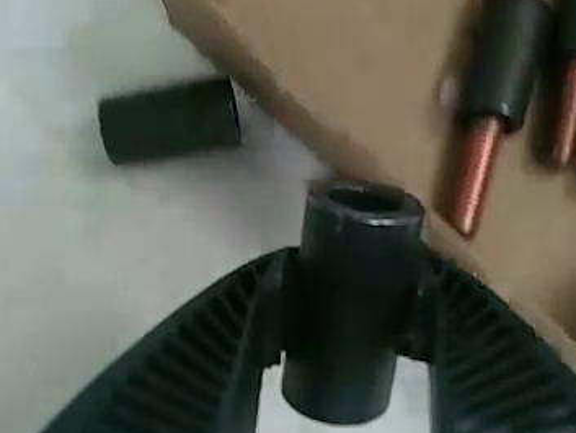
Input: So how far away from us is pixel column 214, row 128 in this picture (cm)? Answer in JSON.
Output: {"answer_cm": 19.7}
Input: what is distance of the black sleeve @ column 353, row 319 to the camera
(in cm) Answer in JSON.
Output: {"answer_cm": 12.1}
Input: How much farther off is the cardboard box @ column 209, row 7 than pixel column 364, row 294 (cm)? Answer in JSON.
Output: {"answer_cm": 5.2}
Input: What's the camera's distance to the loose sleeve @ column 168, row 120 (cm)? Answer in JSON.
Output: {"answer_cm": 19.7}
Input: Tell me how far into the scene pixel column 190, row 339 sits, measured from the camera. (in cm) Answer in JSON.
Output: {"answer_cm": 10.9}
